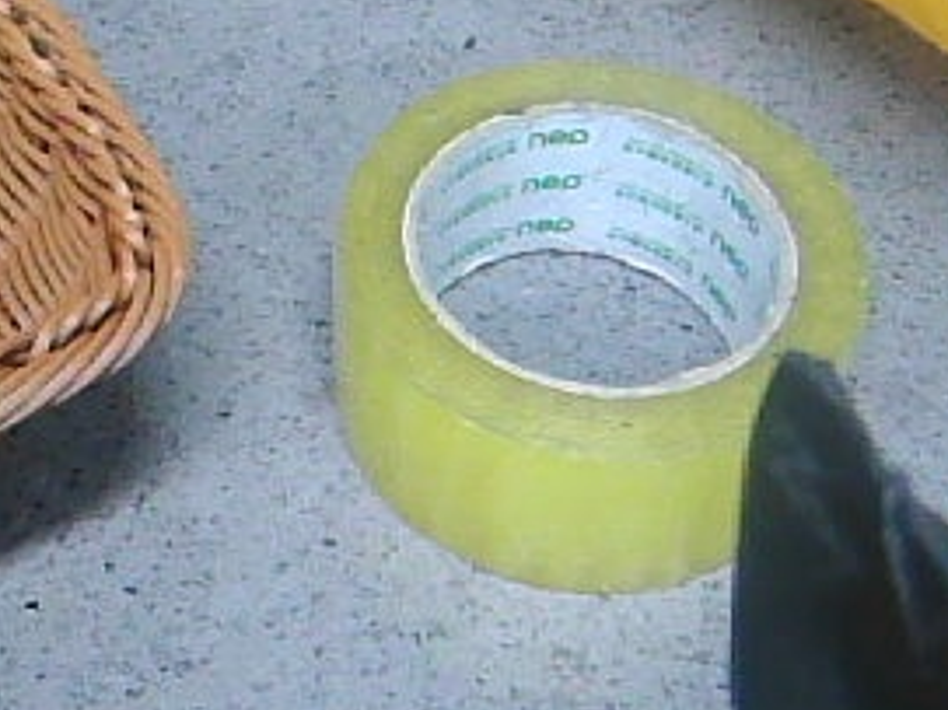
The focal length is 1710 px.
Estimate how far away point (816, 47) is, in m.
0.468
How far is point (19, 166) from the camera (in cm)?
36.3
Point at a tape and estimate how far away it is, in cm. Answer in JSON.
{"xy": [557, 480], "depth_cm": 32.6}
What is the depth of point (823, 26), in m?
0.473
